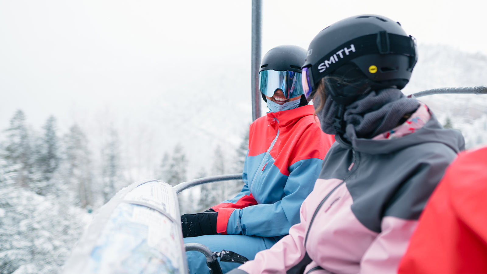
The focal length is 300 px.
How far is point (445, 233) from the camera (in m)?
0.45
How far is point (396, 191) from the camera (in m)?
0.57
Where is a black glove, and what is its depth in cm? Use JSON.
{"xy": [199, 223], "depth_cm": 111.6}
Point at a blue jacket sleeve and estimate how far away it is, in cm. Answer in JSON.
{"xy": [279, 209], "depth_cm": 97.1}
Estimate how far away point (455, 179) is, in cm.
44.3
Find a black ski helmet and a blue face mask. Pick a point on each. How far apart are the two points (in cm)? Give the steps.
Black ski helmet: pixel (361, 56), depth ≈ 69.9 cm
Blue face mask: pixel (283, 106), depth ≈ 114.1 cm
Offset across the image ≈ 14.4 cm
Depth offset = 114.1 - 69.9 = 44.2 cm
Distance = √(offset across the image² + depth offset²) = √(14.4² + 44.2²) = 46.5 cm
